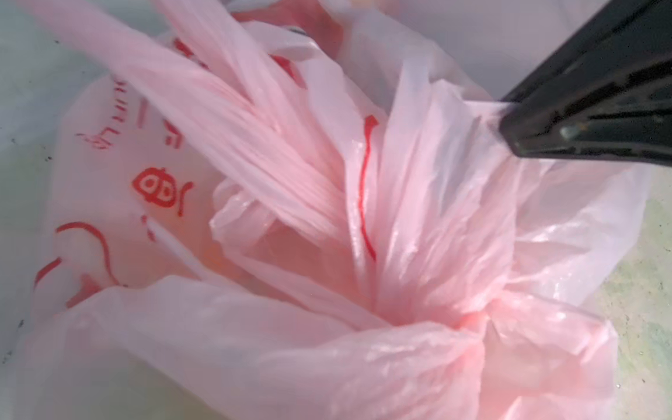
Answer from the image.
depth from camera for the surface at x=580, y=89
[A] 7.6 centimetres [B] 11.1 centimetres
A
How much distance separates the camera from the surface at x=529, y=103?
[A] 8.7 centimetres [B] 5.1 centimetres
A
What's the depth to the surface at x=634, y=26?
[A] 28.3 centimetres [B] 3.2 centimetres [C] 13.7 centimetres [D] 6.6 centimetres
D
Tell me how far into the scene the surface at x=518, y=284 sits, measured from the camera.
[A] 10.5 centimetres [B] 2.2 centimetres [C] 4.8 centimetres
A
Can you tell how far the surface at x=460, y=264 is from the camera?
[A] 9.5 centimetres [B] 5.5 centimetres
A
Where along the depth axis is the surface at x=663, y=28, counting from the camera?
[A] 1.3 centimetres [B] 0.6 centimetres [C] 6.2 centimetres [D] 2.9 centimetres
C
40 centimetres: is the surface at x=65, y=94 farther than that from the camera?
[A] No [B] Yes
A
